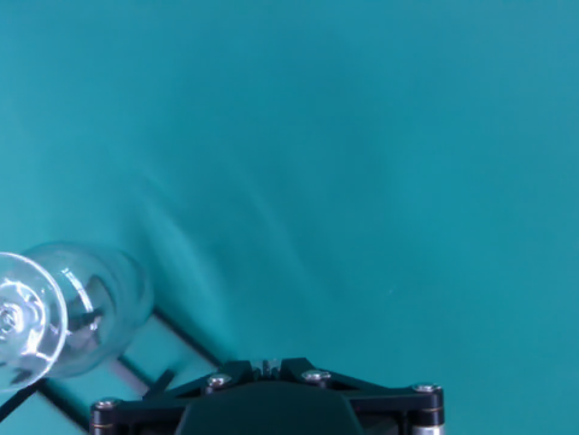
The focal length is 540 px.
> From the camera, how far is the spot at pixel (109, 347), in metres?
Approximately 0.333 m
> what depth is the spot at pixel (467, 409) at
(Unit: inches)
Approximately 16.6 in
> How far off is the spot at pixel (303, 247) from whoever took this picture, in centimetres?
Approximately 41.7 cm
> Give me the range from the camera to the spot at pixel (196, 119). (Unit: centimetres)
Approximately 41.3 cm
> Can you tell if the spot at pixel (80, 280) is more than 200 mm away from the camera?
Yes
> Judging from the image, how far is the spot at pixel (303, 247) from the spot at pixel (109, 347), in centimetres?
Approximately 15.9 cm
